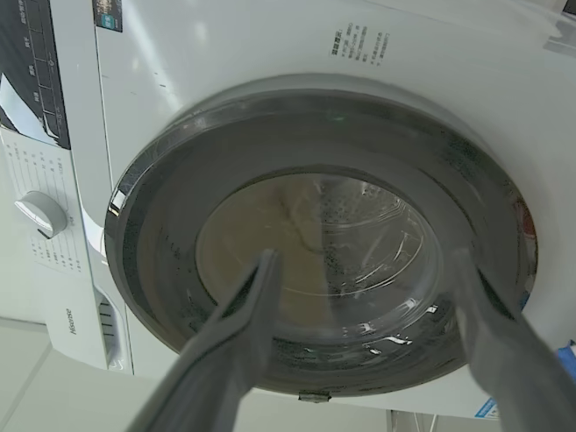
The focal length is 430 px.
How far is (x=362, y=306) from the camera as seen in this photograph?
2.107 ft

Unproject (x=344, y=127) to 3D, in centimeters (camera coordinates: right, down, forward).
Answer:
(4.8, -7.7, 37.9)

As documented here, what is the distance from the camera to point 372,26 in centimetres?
37.8

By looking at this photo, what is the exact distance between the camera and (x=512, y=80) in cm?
38.7

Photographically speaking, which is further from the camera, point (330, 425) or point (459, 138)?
point (330, 425)

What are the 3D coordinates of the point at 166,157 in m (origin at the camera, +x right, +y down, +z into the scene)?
(-0.107, -0.052, 0.411)

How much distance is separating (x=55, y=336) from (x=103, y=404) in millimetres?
469

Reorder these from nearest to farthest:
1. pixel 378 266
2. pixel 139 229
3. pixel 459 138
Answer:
pixel 459 138 < pixel 139 229 < pixel 378 266

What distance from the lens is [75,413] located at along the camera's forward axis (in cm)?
106.6

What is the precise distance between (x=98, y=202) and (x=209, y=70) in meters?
0.219

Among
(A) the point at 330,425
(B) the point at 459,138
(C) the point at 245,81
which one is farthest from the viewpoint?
(A) the point at 330,425

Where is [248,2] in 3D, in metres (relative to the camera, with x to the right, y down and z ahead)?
(-0.032, -0.180, 0.382)

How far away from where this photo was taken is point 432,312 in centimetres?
56.3

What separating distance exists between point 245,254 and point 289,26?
11.57 inches

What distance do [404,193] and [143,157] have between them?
0.248 m

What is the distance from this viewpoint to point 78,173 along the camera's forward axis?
1.691 feet

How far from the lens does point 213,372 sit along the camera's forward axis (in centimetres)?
8.1

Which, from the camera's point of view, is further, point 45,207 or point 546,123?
point 45,207

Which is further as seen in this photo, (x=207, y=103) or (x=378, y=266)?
(x=378, y=266)

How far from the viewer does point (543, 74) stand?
381mm

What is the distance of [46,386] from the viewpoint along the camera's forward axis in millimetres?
1119

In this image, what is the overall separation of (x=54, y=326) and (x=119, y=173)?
33.2 cm

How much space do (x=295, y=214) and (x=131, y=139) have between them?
196mm
